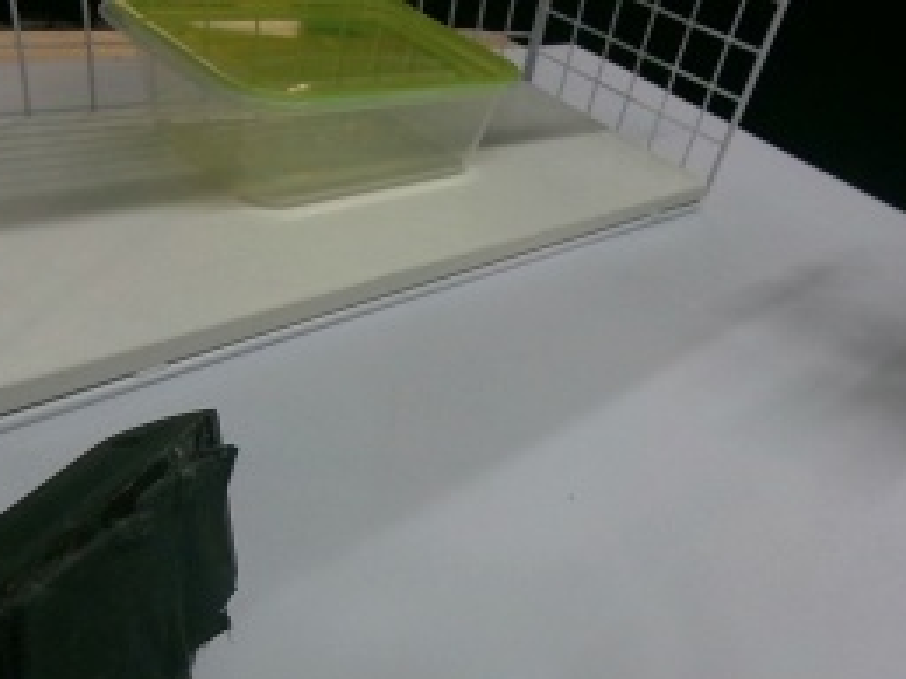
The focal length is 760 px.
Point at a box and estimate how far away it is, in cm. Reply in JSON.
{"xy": [327, 96], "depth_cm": 27.3}
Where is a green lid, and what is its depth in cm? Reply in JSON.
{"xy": [295, 54], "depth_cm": 37.3}
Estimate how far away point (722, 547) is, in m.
0.24
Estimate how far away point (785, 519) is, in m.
0.26
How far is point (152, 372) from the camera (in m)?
0.23
